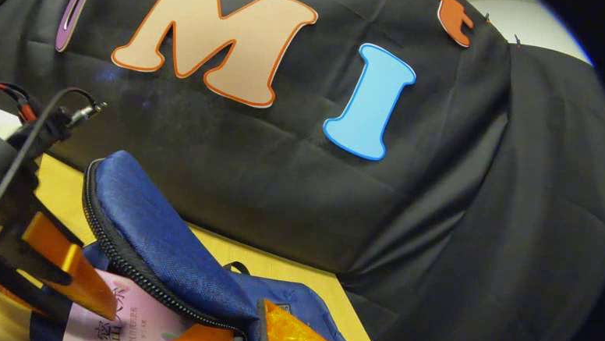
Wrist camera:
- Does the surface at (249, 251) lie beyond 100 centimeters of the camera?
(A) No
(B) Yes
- A
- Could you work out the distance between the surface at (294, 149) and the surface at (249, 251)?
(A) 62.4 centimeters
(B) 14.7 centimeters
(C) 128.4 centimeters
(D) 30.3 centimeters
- D
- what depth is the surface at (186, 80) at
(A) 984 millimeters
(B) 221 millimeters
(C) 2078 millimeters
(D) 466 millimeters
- D
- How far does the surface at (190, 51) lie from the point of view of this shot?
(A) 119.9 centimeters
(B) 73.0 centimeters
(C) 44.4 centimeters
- C
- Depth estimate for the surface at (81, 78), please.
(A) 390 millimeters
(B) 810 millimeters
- A
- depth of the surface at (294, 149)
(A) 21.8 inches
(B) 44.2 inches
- A
